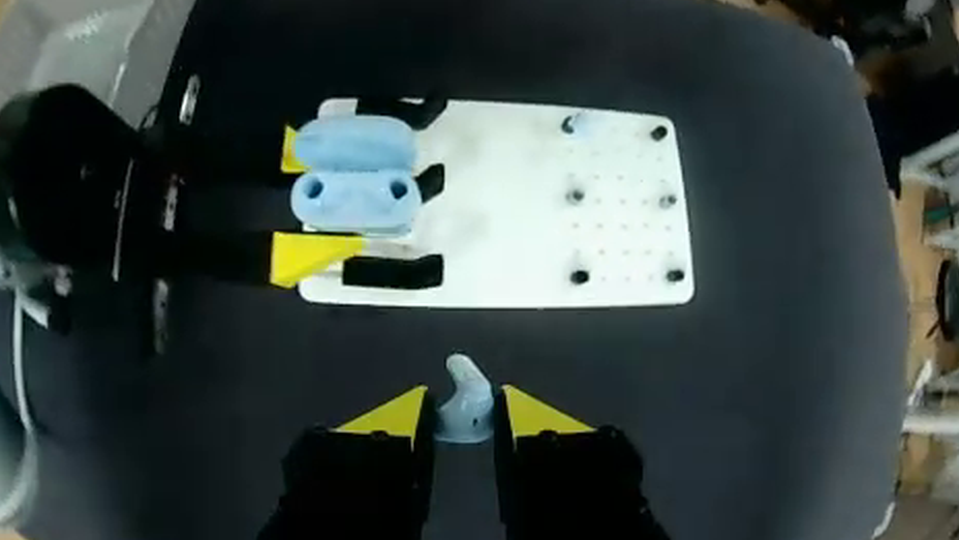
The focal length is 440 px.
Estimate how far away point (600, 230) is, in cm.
32.1
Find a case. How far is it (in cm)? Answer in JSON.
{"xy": [358, 174], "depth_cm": 16.1}
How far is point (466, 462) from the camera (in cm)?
28.1
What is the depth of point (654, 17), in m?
0.387
